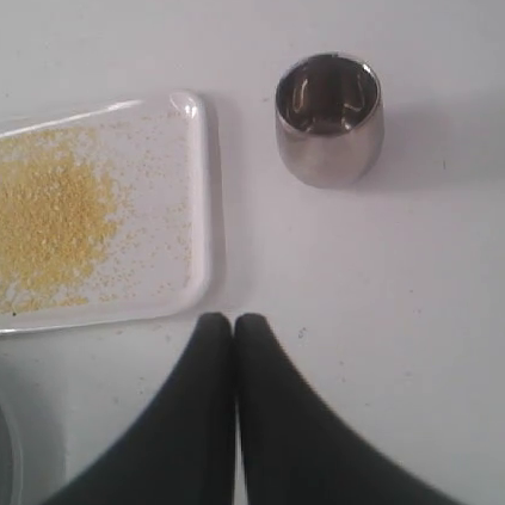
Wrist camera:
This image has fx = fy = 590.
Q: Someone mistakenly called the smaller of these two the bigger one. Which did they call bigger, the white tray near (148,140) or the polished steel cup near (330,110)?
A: the polished steel cup
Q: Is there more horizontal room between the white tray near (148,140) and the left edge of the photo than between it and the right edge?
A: no
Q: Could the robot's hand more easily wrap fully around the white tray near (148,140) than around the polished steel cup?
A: no
